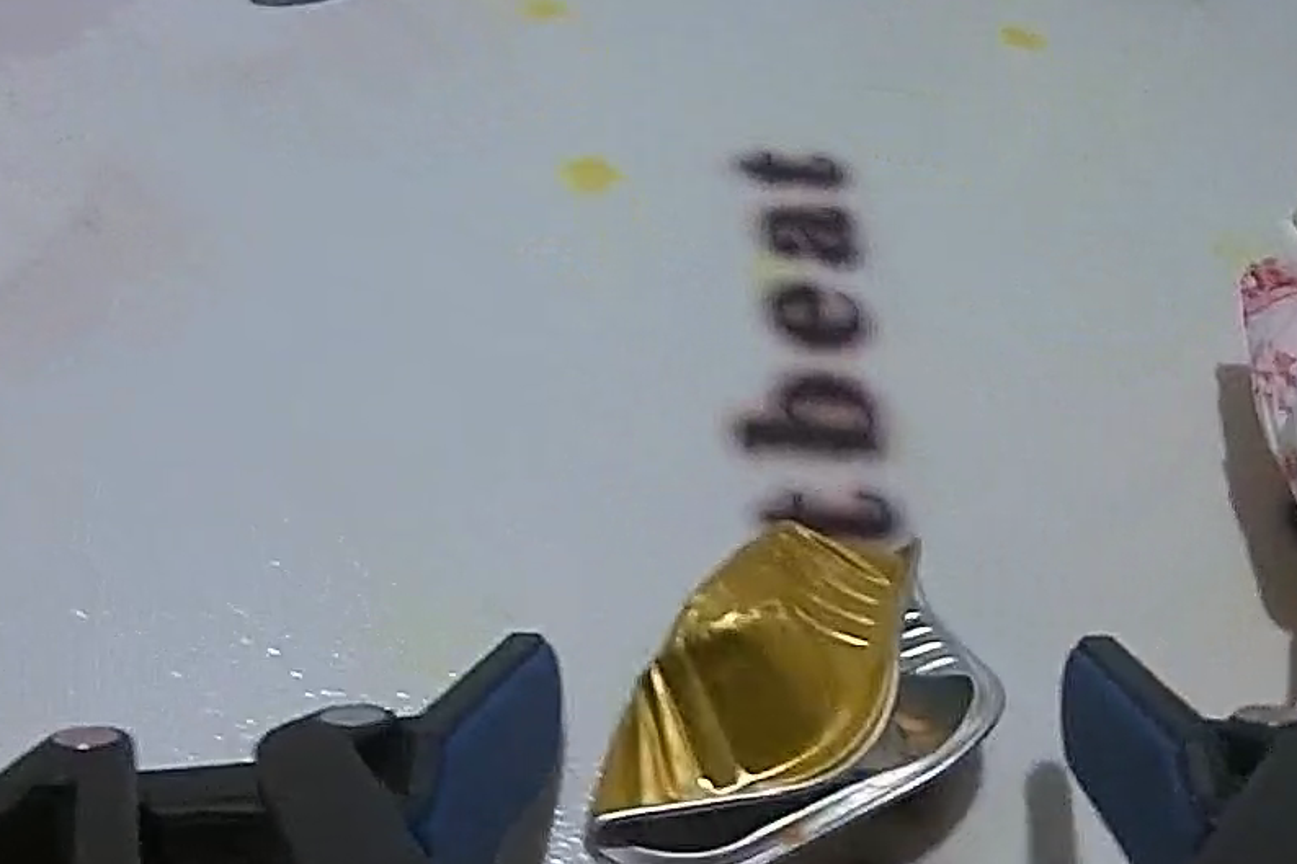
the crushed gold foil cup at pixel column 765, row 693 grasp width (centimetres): 3.1
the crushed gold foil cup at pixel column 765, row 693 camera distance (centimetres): 15.1
